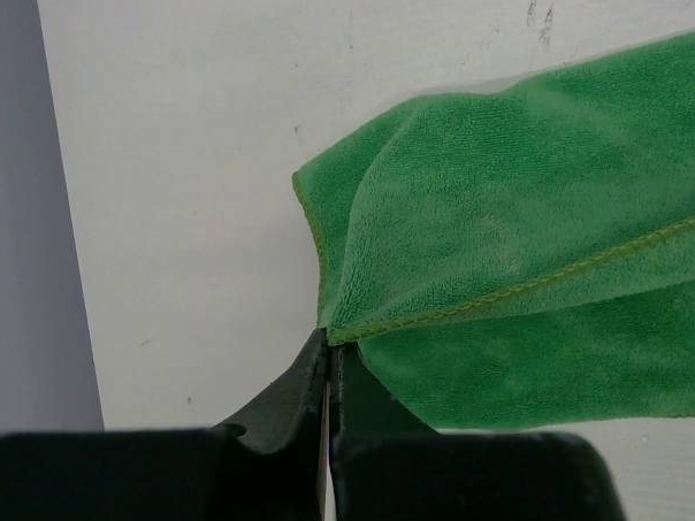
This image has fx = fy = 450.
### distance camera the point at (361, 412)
80 mm

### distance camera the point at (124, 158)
282 mm

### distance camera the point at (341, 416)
78 mm

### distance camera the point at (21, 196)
312 mm

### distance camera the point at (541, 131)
187 mm

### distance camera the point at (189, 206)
268 mm

